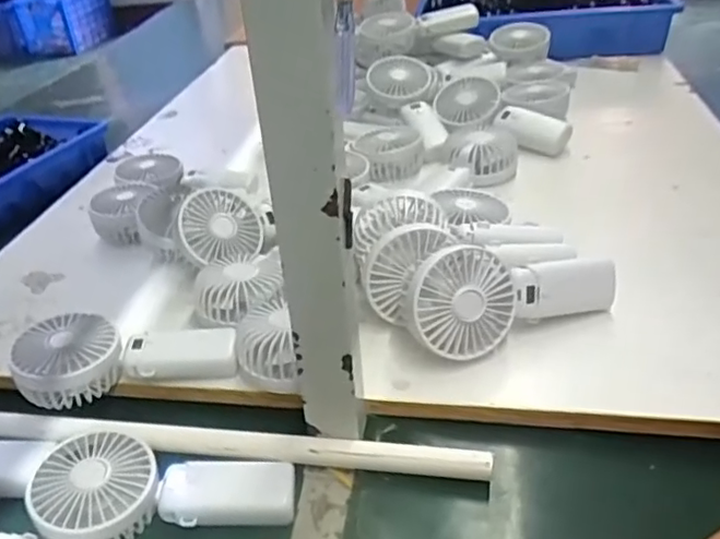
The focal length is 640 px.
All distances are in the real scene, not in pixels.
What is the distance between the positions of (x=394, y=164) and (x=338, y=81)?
18.82 inches

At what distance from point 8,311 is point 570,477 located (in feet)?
1.733

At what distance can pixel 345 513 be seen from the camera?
430 mm

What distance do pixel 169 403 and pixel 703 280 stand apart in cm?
47.4

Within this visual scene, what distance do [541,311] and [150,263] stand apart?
1.278ft

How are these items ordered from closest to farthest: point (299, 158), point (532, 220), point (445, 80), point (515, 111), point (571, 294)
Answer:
point (299, 158) < point (571, 294) < point (532, 220) < point (515, 111) < point (445, 80)

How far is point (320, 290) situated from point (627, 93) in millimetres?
772

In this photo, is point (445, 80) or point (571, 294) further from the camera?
point (445, 80)

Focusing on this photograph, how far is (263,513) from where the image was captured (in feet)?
1.403

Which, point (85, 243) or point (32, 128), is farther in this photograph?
point (32, 128)

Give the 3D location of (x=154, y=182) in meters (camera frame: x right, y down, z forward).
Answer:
(-0.247, -0.104, 0.753)

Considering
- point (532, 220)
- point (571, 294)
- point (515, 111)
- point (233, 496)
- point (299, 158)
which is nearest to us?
point (299, 158)

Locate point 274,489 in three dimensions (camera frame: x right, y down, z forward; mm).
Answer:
(-60, 154, 439)

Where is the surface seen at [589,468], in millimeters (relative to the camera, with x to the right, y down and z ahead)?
(156, 137, 453)

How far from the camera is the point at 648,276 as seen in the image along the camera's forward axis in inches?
23.77

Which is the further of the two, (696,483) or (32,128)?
(32,128)

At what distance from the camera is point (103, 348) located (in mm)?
498

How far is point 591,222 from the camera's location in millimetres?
692

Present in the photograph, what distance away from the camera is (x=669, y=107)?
93.9cm

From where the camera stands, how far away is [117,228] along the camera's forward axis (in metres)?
0.694

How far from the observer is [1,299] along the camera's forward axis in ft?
2.047

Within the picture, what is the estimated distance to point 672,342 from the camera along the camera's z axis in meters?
0.528

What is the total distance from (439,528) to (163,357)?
246mm
